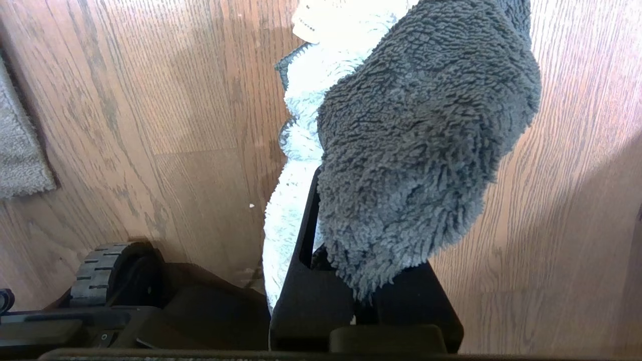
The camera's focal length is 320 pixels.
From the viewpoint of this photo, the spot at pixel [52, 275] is 563 mm away.
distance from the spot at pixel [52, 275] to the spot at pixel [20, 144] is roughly 254 mm
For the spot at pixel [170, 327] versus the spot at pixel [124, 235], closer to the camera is the spot at pixel [170, 327].
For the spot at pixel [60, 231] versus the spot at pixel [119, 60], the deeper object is the spot at pixel [60, 231].
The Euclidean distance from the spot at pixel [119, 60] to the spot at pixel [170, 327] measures 342 mm.
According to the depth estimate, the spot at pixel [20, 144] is 449 mm from the camera.
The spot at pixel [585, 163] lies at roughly 491 mm from the camera.
